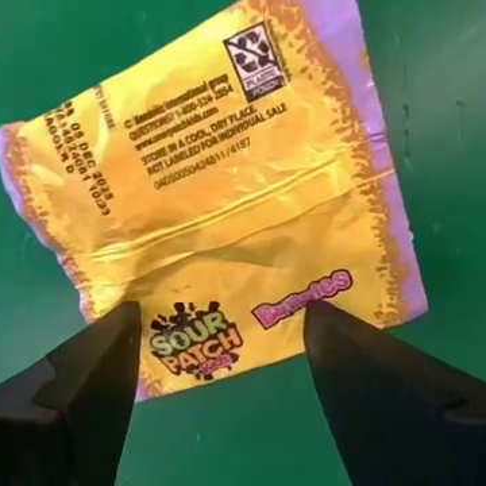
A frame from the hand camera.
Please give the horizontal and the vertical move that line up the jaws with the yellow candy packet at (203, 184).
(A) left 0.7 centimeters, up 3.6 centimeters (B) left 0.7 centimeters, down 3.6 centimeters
A
